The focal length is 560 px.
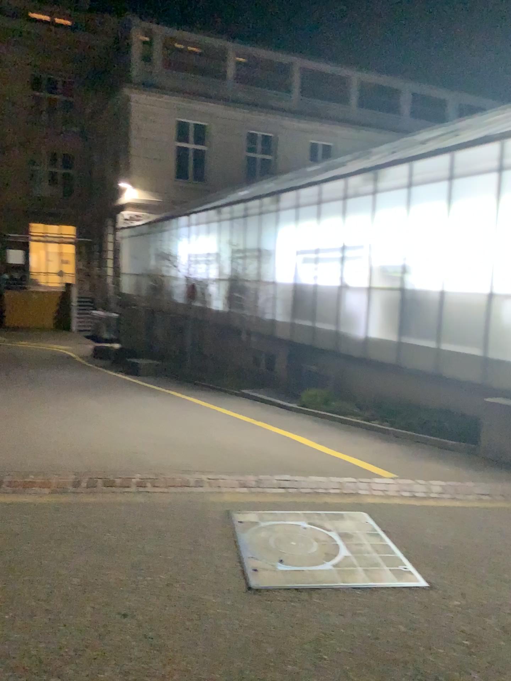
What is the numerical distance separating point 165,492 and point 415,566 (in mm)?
2003

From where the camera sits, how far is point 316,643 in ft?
9.02

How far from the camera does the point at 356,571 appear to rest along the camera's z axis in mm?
3453

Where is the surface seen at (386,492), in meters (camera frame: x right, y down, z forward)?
(1.12, 1.36, 4.83)

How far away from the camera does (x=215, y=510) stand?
4273 millimetres

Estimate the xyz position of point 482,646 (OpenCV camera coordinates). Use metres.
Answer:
(1.13, 1.55, 2.80)

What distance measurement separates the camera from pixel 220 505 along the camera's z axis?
14.4ft

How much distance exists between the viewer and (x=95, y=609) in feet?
9.61

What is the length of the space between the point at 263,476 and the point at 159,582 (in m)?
1.88

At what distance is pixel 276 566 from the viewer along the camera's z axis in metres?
3.46

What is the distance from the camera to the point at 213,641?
107 inches

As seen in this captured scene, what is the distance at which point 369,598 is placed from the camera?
125 inches

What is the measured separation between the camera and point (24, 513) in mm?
4012

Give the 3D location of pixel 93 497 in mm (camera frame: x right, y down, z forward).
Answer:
(-1243, 1267, 4352)
